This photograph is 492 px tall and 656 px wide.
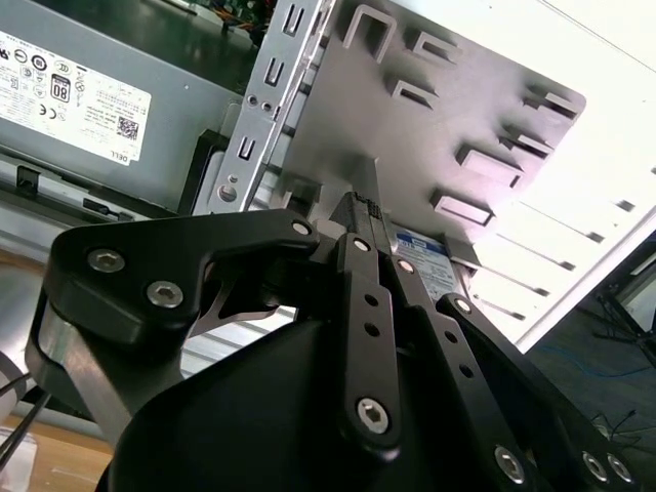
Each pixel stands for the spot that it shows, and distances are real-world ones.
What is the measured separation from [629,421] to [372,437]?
2.362 metres

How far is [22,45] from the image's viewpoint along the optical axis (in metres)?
0.186

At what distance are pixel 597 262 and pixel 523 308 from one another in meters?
0.089

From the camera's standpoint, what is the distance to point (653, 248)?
3.911 ft

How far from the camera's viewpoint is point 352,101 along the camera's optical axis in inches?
13.43

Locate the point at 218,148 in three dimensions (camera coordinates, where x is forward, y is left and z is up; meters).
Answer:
(0.197, 0.053, 0.046)

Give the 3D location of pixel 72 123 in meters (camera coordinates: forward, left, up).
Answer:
(0.204, 0.129, 0.061)

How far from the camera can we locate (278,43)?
16.8cm

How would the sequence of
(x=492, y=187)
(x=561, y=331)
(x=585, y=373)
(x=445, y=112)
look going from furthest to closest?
(x=585, y=373)
(x=561, y=331)
(x=492, y=187)
(x=445, y=112)

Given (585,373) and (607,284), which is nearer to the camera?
(607,284)

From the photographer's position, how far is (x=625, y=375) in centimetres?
165.6

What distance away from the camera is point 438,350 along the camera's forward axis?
3.50 inches

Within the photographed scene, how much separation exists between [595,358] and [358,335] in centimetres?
190.2

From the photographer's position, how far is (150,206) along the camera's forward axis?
0.736ft

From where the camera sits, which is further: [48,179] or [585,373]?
[585,373]

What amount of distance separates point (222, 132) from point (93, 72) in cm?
6.5

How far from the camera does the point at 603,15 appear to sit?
1.002 ft

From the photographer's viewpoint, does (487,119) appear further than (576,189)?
No

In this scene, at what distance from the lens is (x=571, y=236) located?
40.9cm

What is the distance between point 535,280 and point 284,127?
1.023 feet

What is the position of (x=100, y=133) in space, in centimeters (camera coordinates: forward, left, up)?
(20.6, 11.6, 5.6)

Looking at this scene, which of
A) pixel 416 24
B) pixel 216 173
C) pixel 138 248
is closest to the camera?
pixel 138 248
